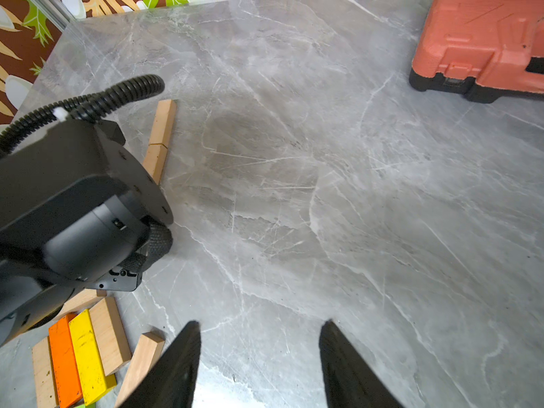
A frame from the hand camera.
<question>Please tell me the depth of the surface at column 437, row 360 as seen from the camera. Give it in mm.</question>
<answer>Its depth is about 207 mm.</answer>
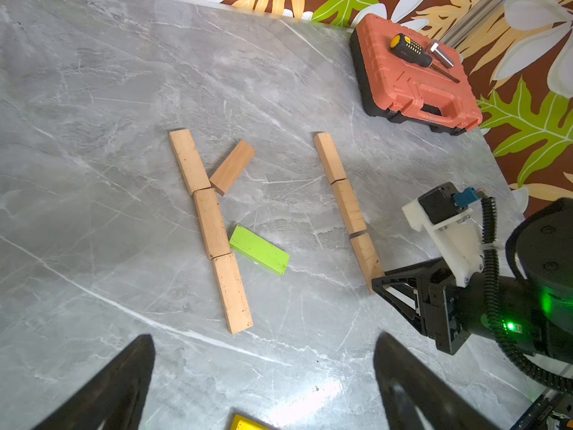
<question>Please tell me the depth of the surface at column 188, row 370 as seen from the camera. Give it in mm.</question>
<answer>Its depth is about 229 mm.</answer>
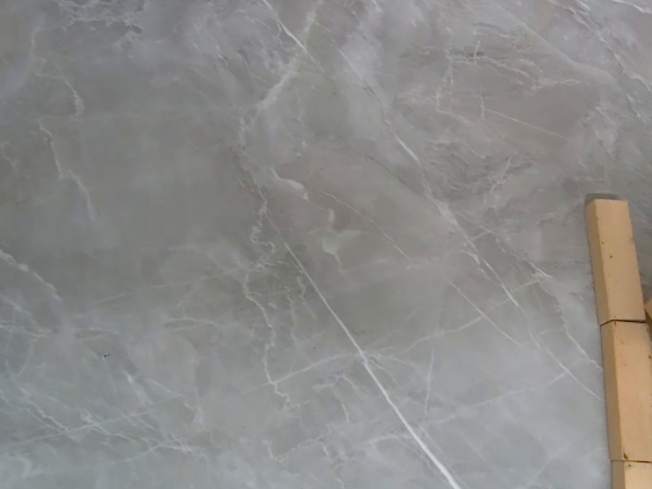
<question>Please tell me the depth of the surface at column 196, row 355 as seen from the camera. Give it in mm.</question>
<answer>Its depth is about 273 mm.</answer>
